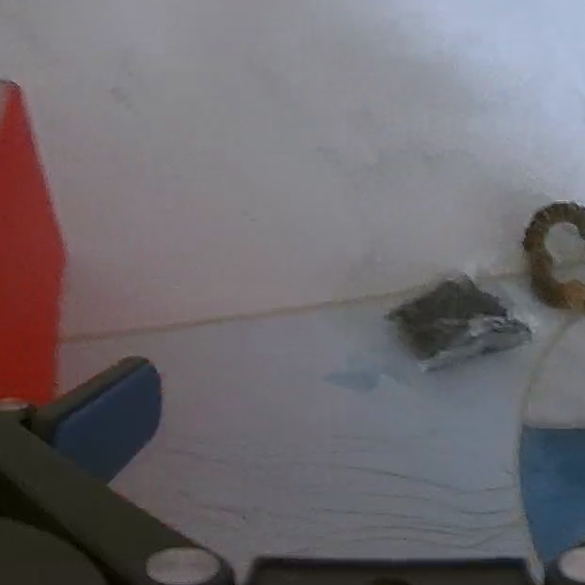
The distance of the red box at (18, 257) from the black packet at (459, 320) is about 18.3cm.
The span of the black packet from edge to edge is 4.8cm.
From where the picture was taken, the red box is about 23.0cm away.
